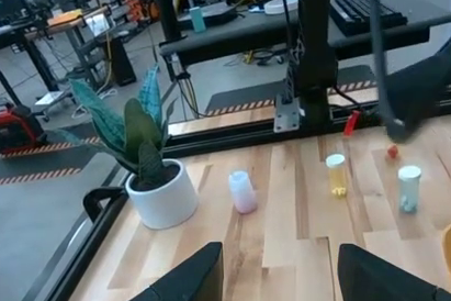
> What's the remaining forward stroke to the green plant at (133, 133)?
I'd say 37.0 centimetres.
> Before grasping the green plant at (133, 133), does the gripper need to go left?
yes
